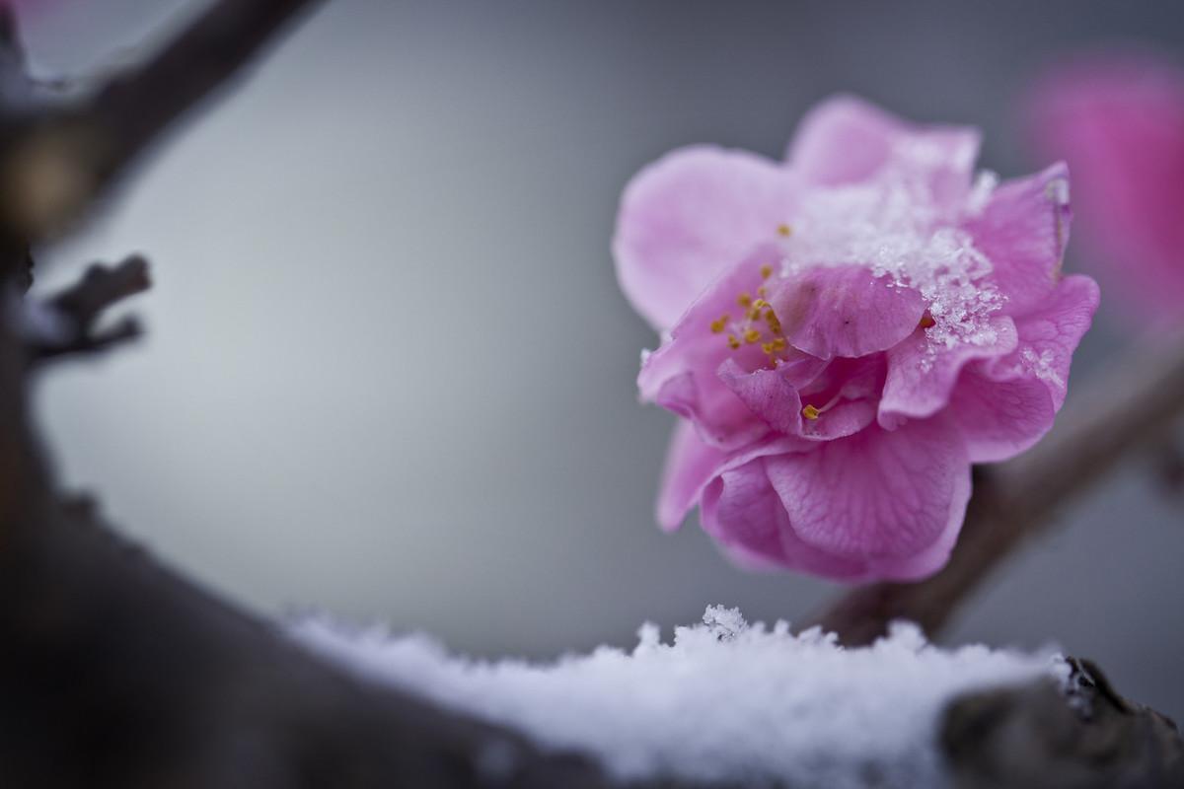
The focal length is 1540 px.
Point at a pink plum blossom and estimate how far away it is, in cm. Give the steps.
Pixel: (848, 335)
Opposite edges: (741, 562), (943, 129)
Apparent size = √((943 - 741)² + (562 - 129)²) = 478 px
True size ≈ 2.6 cm
Depth = focal length · true size / apparent size = 1540 · 2.6 / 478 = 8.4 cm
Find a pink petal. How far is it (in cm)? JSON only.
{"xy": [880, 494], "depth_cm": 8.0}
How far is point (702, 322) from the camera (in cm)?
8.5
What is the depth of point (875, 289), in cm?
8.1
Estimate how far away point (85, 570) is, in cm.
6.6
